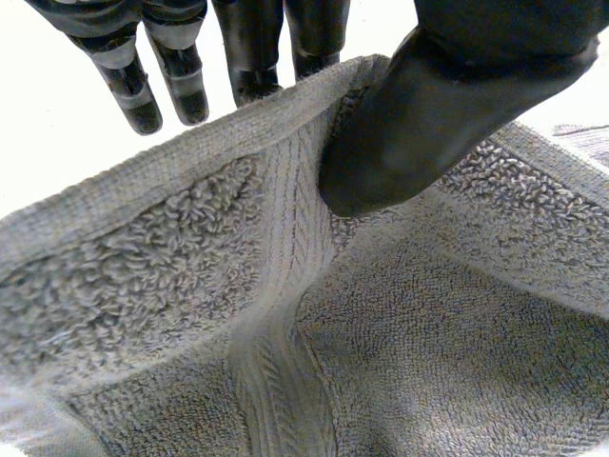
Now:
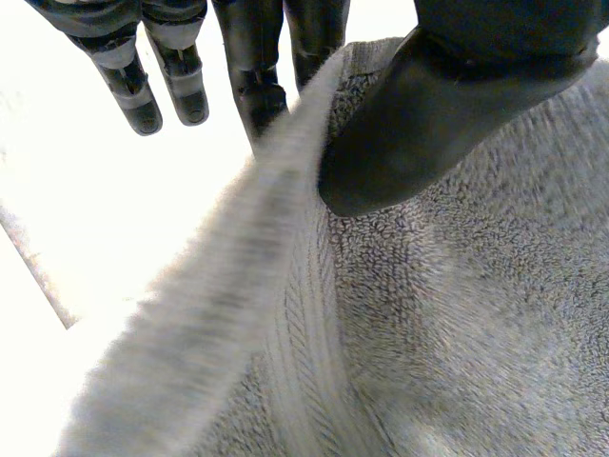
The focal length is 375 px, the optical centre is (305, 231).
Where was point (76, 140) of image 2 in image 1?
[30, 100]
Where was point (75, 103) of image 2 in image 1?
[26, 59]
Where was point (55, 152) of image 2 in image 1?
[7, 113]
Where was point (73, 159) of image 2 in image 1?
[28, 121]
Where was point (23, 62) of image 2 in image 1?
out of view
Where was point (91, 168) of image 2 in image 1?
[49, 131]
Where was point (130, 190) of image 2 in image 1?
[92, 155]
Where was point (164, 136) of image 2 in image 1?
hidden
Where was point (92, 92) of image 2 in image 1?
[44, 48]
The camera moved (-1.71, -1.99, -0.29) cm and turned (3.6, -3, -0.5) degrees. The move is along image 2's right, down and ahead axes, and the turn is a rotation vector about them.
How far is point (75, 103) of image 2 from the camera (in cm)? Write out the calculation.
Match in image 1: (26, 59)
Lens distortion: small
Corrected for the turn = (26, 59) rotated by (-3.6, 3, 0.5) degrees = (63, 90)
Shift in y = 90 − 103 = -13 px
Pixels from centre = 90 − 231 = -141 px
Depth = (focal length × move down − pixels from centre × move ahead) / shift = (375 × (-1.99) − (-141) × (-0.29)) / (-13) = (-746.25 − 40.89) / (-13) = -787.14 / (-13) = 60.5 cm
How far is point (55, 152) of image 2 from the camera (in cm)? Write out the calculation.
Match in image 1: (7, 113)
Lens distortion: small
Corrected for the turn = (7, 113) rotated by (-3.6, 3, 0.5) degrees = (43, 140)
Shift in x = 43 − 55 = -12 px
Pixels from centre = 43 − 305 = -262 px
Depth = (focal length × move right − pixels from centre × move ahead) / shift = (375 × (-1.71) − (-262) × (-0.29)) / (-12) = (-641.25 − 75.98) / (-12) = -717.23 / (-12) = 59.8 cm
